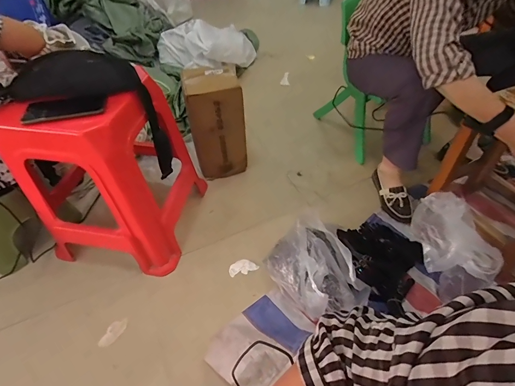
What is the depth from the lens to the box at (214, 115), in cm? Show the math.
Edges: (208, 67), (224, 177)
Actual span across the view ≈ 39.9 cm
Span in pixels = √((224 − 208)² + (177 − 67)²) = 111 px
Focal length ≈ 310 px
Depth = focal length × actual span ÷ span in pixels = 310 × 39.9 ÷ 111 = 111.4 cm
